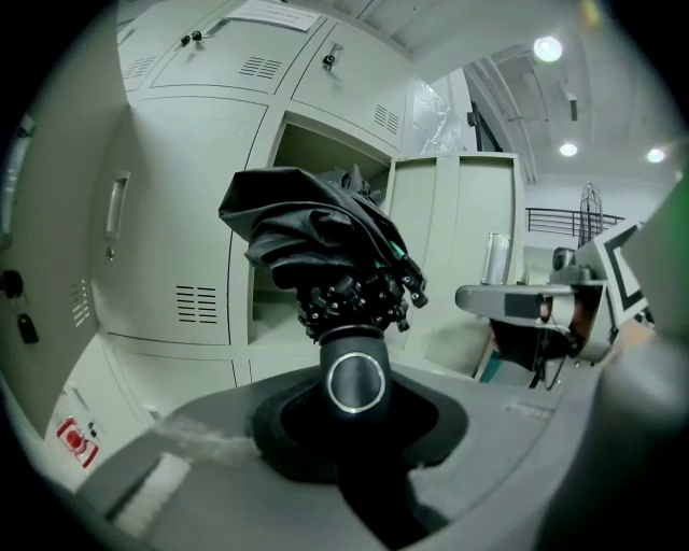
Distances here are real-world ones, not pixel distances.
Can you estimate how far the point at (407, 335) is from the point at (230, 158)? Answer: 431 mm
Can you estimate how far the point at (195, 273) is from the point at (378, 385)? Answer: 275 mm
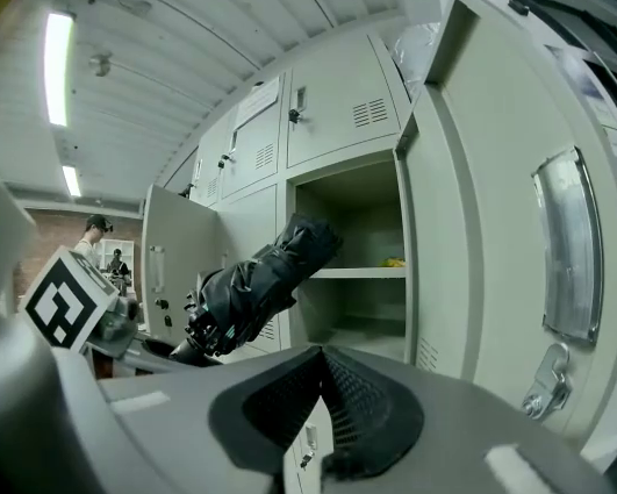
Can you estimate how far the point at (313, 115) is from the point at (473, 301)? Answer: 468 mm
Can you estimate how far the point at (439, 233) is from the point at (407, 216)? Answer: 98 mm
